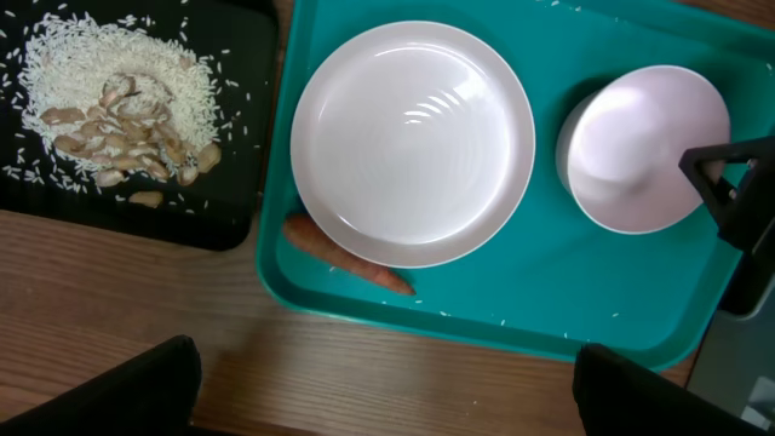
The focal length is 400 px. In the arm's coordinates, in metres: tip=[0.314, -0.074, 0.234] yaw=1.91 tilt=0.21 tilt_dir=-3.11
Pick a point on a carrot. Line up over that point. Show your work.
Carrot: at (305, 235)
Where the gripper would land: (369, 186)
Gap right in the image ≈ -0.050 m
Gap up in the image ≈ -0.036 m
Image right, in the arm's axes = (cos(yaw), sin(yaw)) = (cos(1.91), sin(1.91)) = (-0.333, 0.943)
Image up, in the arm's axes = (-sin(yaw), cos(yaw)) = (-0.943, -0.333)
Move = gap right · image right + gap up · image up = -0.050 · (-0.333, 0.943) + (-0.036) · (-0.943, -0.333) = (0.051, -0.035) m
New position = tip + move = (0.314, -0.074) + (0.051, -0.035) = (0.365, -0.109) m
Distance to move = √(0.051² + (-0.035)²) = 0.062 m
Already lined up (within 0.02 m)? 0.062 ≥ 0.02, so no
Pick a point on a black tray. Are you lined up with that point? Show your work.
Black tray: at (235, 26)
Where the gripper would land: (369, 186)
Gap right in the image ≈ -0.098 m
Gap up in the image ≈ 0.119 m
Image right, in the arm's axes = (cos(yaw), sin(yaw)) = (cos(1.91), sin(1.91)) = (-0.333, 0.943)
Image up, in the arm's axes = (-sin(yaw), cos(yaw)) = (-0.943, -0.333)
Move = gap right · image right + gap up · image up = -0.098 · (-0.333, 0.943) + 0.119 · (-0.943, -0.333) = (-0.080, -0.132) m
New position = tip + move = (0.314, -0.074) + (-0.080, -0.132) = (0.234, -0.206) m
Distance to move = √((-0.080)² + (-0.132)²) = 0.154 m
Lined up (within 0.02 m)? 0.154 ≥ 0.02, so no
